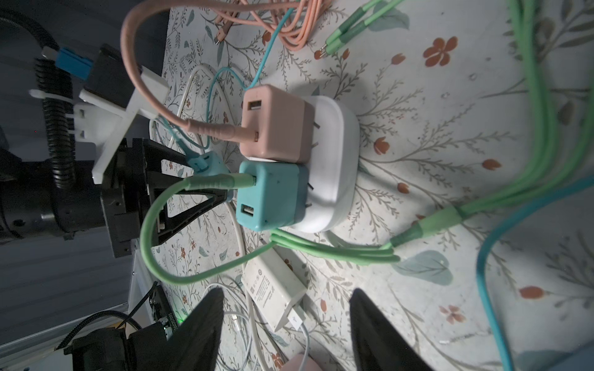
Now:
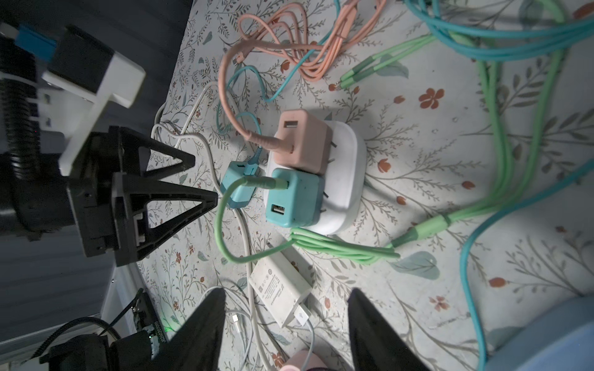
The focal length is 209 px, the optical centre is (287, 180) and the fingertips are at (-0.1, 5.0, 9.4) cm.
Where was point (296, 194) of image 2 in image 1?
[266, 191]
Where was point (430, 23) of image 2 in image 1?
out of view
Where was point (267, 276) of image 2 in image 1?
[257, 277]
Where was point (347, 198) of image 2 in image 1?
[335, 190]
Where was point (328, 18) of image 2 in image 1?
out of view
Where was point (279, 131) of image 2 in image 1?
[243, 115]
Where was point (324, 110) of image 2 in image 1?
[310, 84]
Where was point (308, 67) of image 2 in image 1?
[289, 33]
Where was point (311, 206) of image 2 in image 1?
[291, 202]
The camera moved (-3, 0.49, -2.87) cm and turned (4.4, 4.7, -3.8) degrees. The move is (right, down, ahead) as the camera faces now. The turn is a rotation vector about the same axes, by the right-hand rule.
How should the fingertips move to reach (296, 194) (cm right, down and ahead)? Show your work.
In image 1: (266, 191)
Lens distortion: small
With the camera's turn undone = (266, 191) rotated by (-4.4, -4.7, 3.8) degrees = (247, 205)
Disparity in x = 247 - 296 = -49 px
Pixels from centre = 247 - 287 = -40 px
Depth = (focal length * move right - pixels from centre * move ahead) / disparity = (209 * (-3) - (-40) * (-2.87)) / (-49) = (-627 - 114.8) / (-49) = -741.8 / (-49) = 15.1 cm
Right of the camera = (x - centre x) * depth / focal length = (296 - 287) * 15.1 / 209 = 0.7 cm
Down from the camera = (y - centre y) * depth / focal length = (194 - 180) * 15.1 / 209 = 1.0 cm
From the fingertips = (right, down, depth) - fingertips = (0.7, 1.0, 15.1) - (-0.1, 5.0, 9.4) = (0.8, -4.0, 5.7) cm
Between the fingers? no
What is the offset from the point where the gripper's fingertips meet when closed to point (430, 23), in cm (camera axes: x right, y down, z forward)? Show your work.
In image 1: out of view, so can't triangulate
Estimated depth ≈ 15.6 cm
Right of the camera ≈ 10.8 cm
Down from the camera ≈ -11.1 cm
From the fingertips = (right, down, depth) - fingertips = (10.8, -11.1, 15.6) - (-0.1, 5.0, 9.4) = (10.9, -16.1, 6.2) cm
Between the fingers? no
